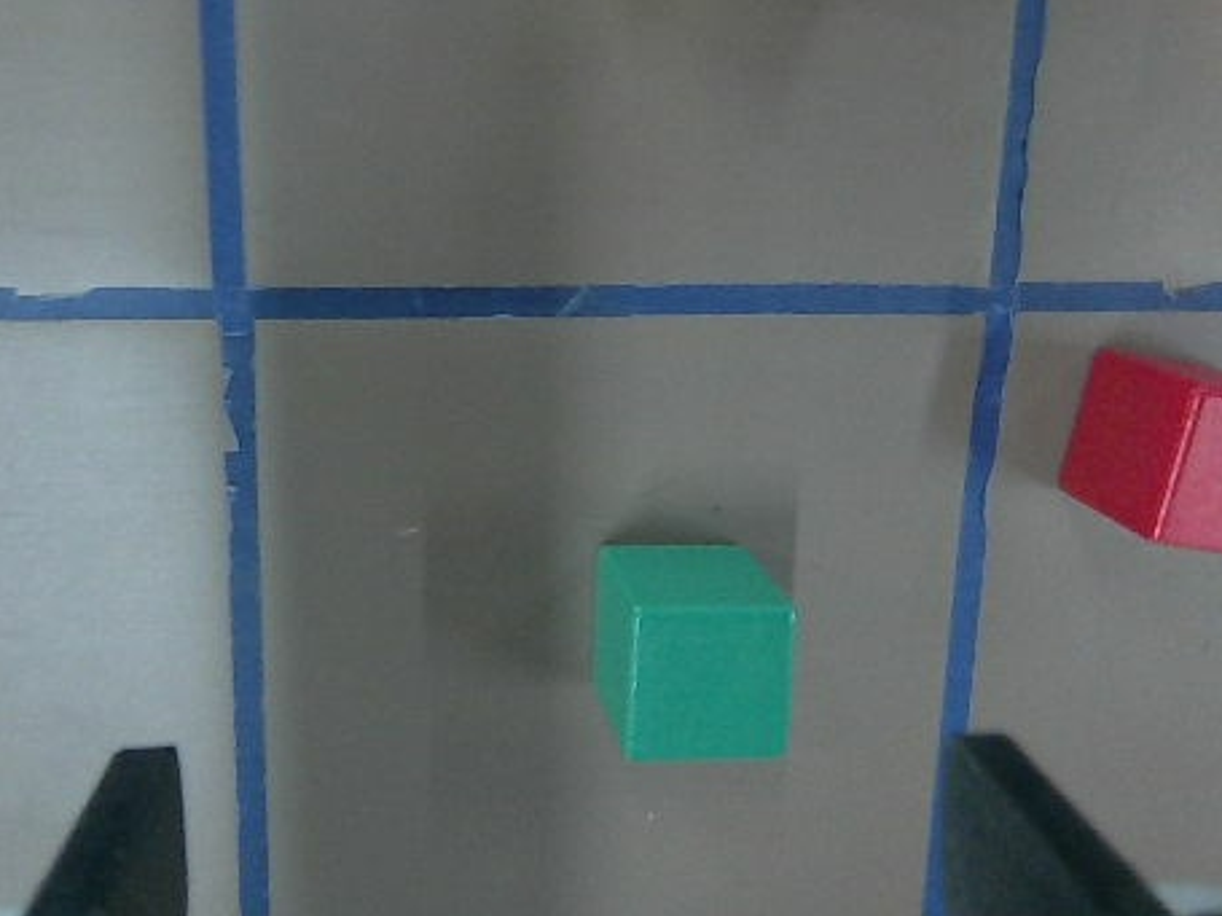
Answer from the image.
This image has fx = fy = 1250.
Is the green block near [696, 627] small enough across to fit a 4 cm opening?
nope
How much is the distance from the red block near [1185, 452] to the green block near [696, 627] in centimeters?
roughly 15.2 cm
